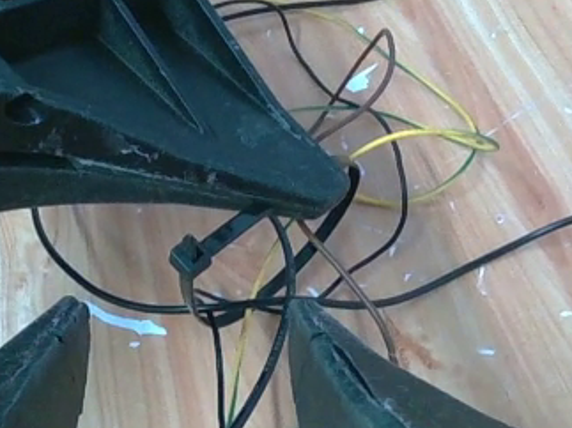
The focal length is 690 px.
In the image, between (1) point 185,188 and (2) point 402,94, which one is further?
(2) point 402,94

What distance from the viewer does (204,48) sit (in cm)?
18.7

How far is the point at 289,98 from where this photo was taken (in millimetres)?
292

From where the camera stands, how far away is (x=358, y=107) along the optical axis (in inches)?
11.15

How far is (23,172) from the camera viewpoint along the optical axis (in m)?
0.158

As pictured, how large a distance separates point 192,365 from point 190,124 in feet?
0.331

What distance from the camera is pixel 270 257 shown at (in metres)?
0.255

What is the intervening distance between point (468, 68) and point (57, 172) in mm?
191

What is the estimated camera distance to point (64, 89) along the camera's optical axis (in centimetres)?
16.2

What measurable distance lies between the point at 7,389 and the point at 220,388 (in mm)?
149

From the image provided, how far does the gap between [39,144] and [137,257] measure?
109mm

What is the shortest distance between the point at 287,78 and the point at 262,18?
0.037 m

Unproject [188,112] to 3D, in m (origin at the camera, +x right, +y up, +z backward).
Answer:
(-0.024, 0.025, -0.170)

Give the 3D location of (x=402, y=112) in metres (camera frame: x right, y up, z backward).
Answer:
(0.046, 0.041, -0.285)

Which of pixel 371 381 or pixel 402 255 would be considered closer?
pixel 371 381

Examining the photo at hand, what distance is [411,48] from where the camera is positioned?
0.988 feet

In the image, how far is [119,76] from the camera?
0.171 metres

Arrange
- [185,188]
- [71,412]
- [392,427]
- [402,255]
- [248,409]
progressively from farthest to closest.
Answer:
1. [402,255]
2. [248,409]
3. [185,188]
4. [71,412]
5. [392,427]

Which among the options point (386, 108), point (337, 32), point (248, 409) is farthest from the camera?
point (337, 32)

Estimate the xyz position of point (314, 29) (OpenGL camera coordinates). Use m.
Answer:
(0.012, 0.082, -0.310)

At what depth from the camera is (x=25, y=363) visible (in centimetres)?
9.9

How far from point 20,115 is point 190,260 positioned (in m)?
0.050

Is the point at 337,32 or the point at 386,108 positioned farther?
the point at 337,32
